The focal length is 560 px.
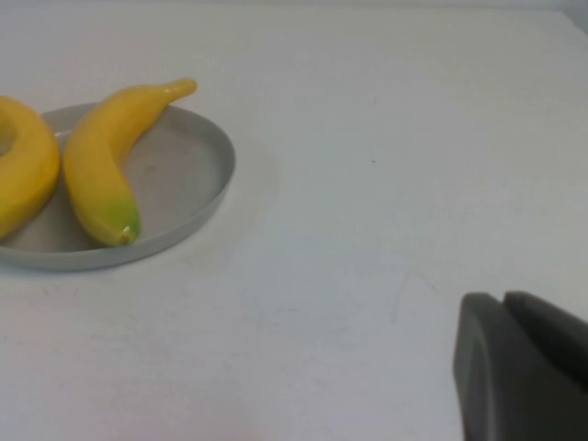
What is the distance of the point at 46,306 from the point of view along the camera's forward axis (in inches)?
12.42

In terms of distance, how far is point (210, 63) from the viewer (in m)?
0.579

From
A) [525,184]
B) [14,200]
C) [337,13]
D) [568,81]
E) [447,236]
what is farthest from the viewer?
[337,13]

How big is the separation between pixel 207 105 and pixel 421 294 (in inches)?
11.07

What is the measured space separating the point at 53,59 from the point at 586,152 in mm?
512

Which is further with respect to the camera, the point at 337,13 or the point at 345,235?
the point at 337,13

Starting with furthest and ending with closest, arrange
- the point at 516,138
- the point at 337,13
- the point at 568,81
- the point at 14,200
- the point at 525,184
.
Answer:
the point at 337,13 → the point at 568,81 → the point at 516,138 → the point at 525,184 → the point at 14,200

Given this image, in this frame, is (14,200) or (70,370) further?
(14,200)

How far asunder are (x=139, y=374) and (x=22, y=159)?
16.6 cm

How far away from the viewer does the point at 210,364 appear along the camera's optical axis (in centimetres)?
28.7

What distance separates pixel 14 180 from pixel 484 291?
29.0 cm

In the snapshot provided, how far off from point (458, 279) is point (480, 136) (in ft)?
0.607

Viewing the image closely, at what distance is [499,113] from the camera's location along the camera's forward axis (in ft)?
1.671

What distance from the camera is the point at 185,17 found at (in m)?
0.685

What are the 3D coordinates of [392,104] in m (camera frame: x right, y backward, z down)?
(0.093, -0.519, -0.119)

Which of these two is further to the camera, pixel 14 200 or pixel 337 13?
pixel 337 13

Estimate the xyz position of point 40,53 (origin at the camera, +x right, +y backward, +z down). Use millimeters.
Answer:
(-263, -588, -187)

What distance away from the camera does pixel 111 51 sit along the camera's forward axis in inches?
23.48

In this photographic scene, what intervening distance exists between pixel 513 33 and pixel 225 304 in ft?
1.763

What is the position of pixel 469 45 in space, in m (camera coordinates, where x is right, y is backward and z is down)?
(0.201, -0.636, -0.212)

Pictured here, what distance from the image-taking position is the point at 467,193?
410 mm

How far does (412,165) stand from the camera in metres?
0.437

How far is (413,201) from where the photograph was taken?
401mm
